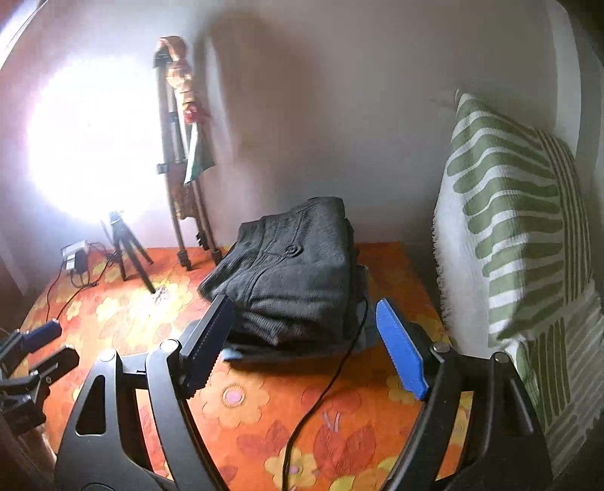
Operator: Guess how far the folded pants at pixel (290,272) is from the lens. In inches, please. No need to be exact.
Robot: 12
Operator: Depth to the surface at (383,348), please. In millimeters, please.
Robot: 340
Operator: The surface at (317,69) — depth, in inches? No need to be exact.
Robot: 14
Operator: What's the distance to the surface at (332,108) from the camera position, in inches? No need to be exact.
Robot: 16
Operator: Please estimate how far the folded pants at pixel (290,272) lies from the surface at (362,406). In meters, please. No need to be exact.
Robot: 0.22
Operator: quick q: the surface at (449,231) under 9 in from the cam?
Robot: No
